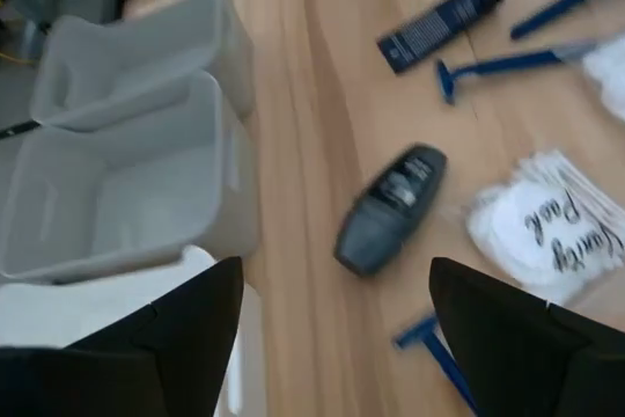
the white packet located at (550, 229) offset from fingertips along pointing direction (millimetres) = 114
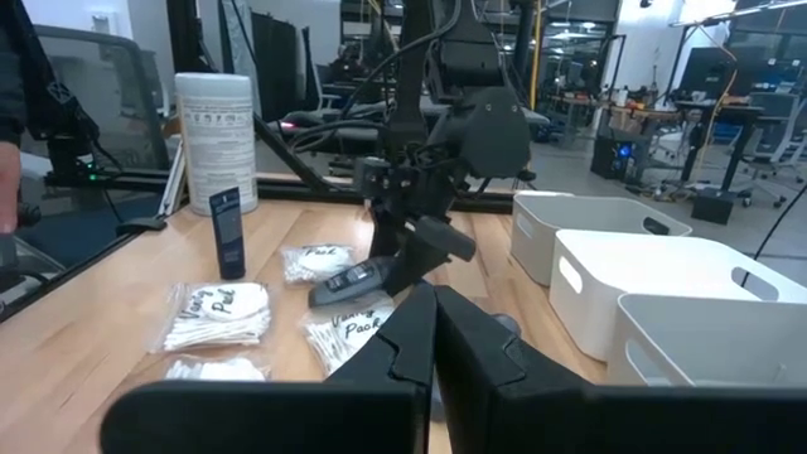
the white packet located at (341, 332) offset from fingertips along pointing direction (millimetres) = 205
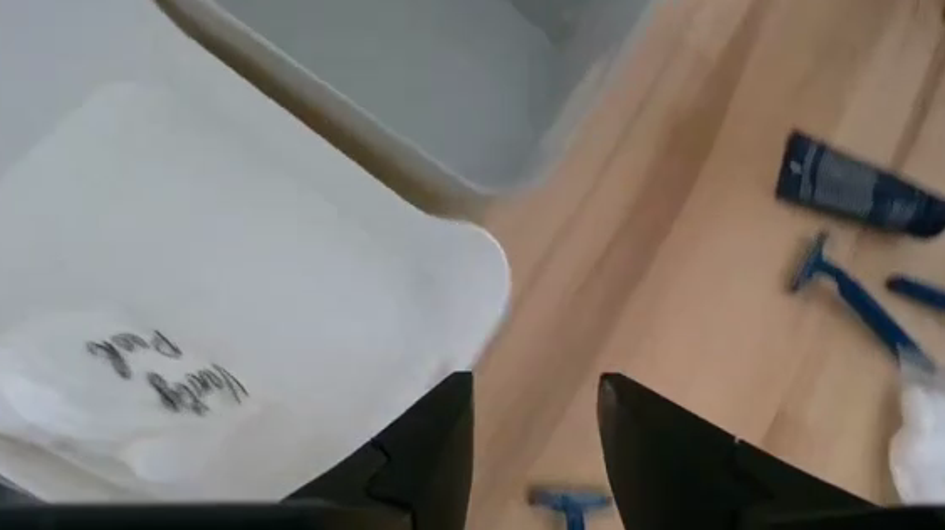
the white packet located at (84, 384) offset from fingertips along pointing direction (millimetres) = 43
